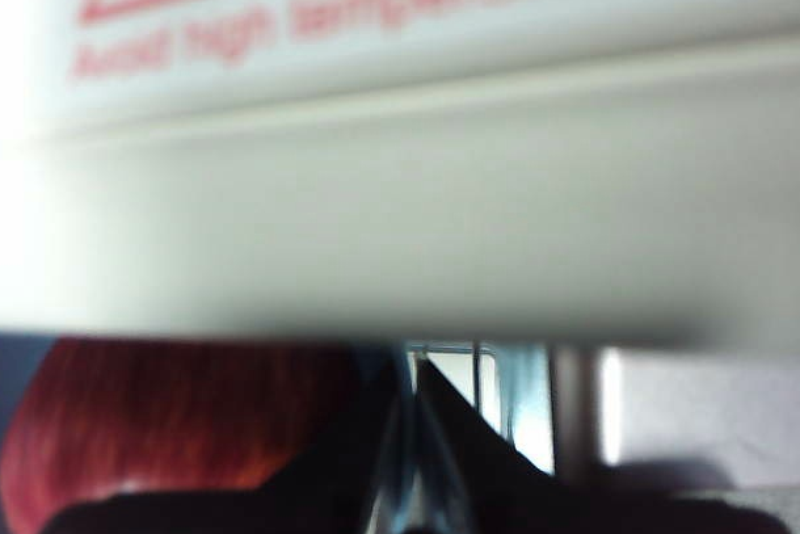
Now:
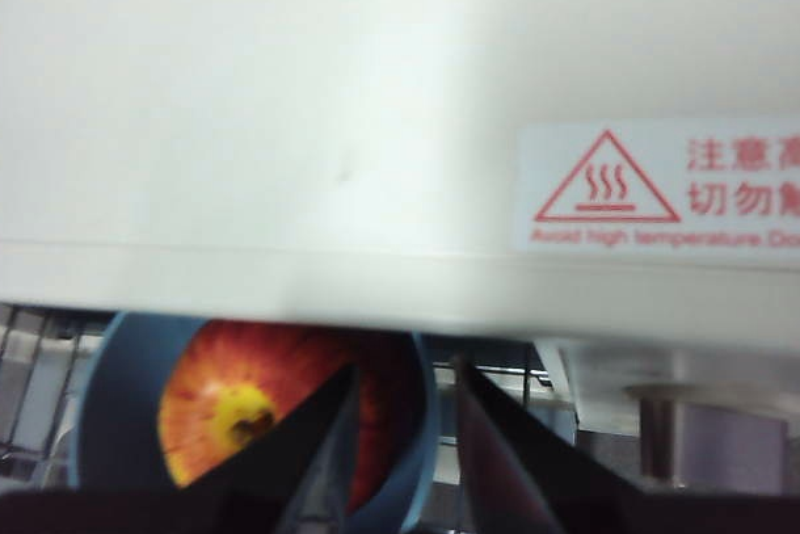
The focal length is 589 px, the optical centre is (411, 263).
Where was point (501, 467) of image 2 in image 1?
on the gripper
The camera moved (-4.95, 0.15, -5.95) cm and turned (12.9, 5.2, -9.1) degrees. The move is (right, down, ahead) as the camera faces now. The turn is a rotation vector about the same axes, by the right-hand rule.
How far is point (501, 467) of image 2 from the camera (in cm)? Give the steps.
Match in image 1: it moves with the camera, so can't triangulate
Depth by eye ≈ 9.4 cm
